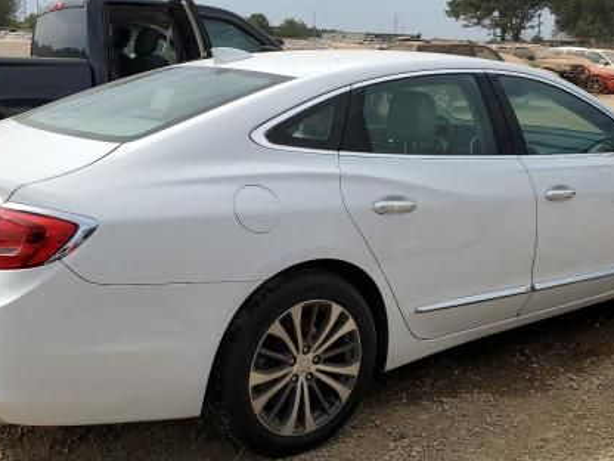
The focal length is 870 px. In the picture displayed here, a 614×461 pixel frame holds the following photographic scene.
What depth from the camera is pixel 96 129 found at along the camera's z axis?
3397 millimetres

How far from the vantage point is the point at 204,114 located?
3.27 meters

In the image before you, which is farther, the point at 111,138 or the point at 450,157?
the point at 450,157

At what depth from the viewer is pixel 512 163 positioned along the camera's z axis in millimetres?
4016

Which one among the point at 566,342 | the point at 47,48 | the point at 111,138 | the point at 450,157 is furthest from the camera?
the point at 47,48

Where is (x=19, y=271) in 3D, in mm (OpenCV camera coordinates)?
(-902, 127, 2731)

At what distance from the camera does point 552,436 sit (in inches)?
142

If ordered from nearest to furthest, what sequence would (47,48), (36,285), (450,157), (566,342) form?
(36,285)
(450,157)
(566,342)
(47,48)

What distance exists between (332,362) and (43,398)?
1123 mm

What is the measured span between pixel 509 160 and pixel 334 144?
1.00 meters

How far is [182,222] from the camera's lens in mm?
2928

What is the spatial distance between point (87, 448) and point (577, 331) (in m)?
2.83

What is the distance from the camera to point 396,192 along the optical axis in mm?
3509

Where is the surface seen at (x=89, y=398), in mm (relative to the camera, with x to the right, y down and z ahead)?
(-721, 555, 2881)

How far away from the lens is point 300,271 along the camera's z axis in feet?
10.6

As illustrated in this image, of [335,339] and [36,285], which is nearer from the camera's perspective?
[36,285]

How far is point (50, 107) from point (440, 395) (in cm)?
223

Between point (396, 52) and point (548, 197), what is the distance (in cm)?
102

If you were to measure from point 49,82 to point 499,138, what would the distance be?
3.77 metres

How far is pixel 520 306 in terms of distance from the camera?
413cm

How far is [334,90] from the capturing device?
3.54m

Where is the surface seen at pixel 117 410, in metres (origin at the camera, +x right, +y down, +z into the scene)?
(-0.64, 0.61, 2.95)

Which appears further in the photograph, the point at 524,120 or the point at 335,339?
the point at 524,120
